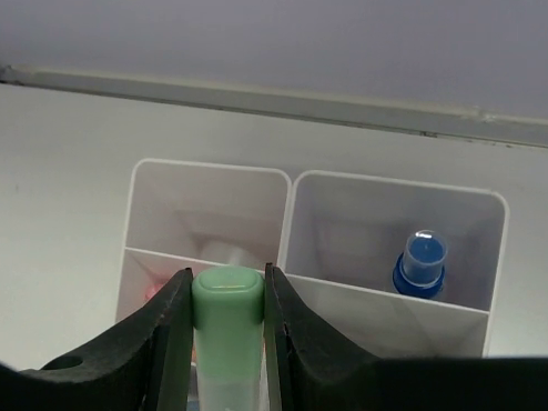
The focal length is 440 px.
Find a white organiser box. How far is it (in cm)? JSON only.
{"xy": [335, 229], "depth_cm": 25.2}
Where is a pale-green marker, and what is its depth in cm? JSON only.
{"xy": [226, 293], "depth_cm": 13.8}
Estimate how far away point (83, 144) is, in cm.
47.3
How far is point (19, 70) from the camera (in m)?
0.585
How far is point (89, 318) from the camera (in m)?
0.369
